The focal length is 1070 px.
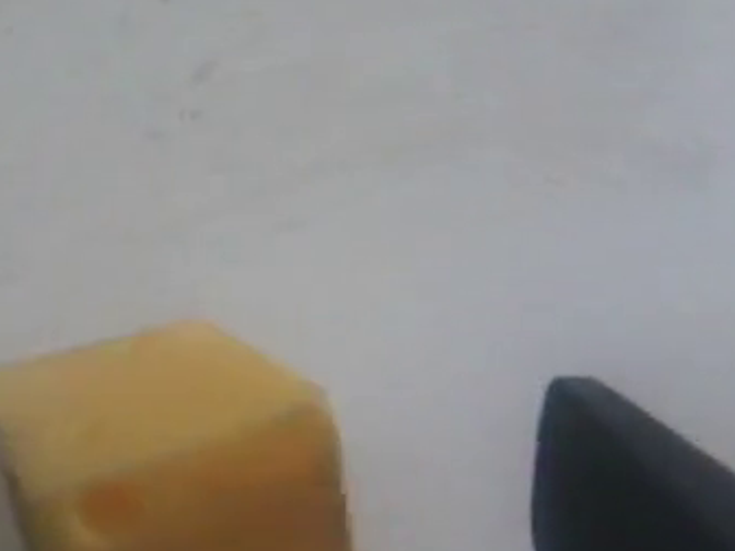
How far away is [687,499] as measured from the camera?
88mm

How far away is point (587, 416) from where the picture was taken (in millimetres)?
105

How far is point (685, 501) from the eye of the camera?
3.45 inches

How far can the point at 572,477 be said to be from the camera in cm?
10.8

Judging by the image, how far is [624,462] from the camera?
95 millimetres
